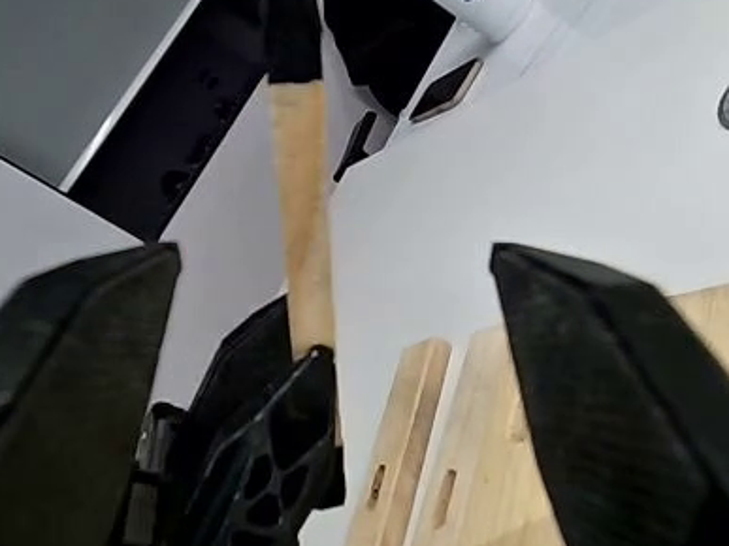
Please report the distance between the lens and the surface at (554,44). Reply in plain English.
576 millimeters from the camera.
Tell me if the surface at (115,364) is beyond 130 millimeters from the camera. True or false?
false
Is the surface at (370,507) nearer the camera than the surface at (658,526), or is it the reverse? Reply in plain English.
I'd say the surface at (658,526).
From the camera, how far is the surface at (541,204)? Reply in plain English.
About 435 millimeters.
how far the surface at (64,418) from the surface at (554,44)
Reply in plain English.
Close to 609 millimeters.
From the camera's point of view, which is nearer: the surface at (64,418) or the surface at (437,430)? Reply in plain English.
Should be the surface at (64,418).
